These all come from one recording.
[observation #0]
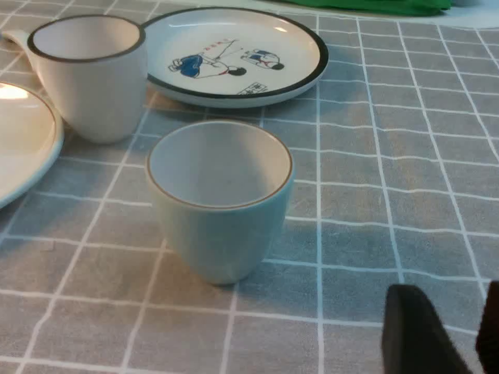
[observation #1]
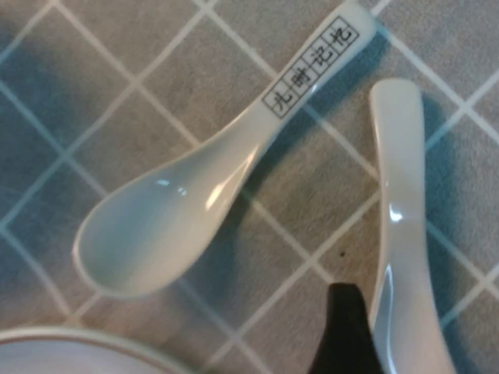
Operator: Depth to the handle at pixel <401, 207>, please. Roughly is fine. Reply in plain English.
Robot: Around 166 millimeters.
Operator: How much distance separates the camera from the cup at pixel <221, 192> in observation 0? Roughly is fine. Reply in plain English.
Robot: Close to 295 millimeters.
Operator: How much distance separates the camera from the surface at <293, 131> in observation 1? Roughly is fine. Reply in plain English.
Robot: 174 millimeters, roughly.
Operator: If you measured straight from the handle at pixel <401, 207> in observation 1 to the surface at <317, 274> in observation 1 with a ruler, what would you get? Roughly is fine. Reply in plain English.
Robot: roughly 38 millimeters
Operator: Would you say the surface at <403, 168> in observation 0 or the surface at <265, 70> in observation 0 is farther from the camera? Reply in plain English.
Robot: The farther one is the surface at <265, 70> in observation 0.
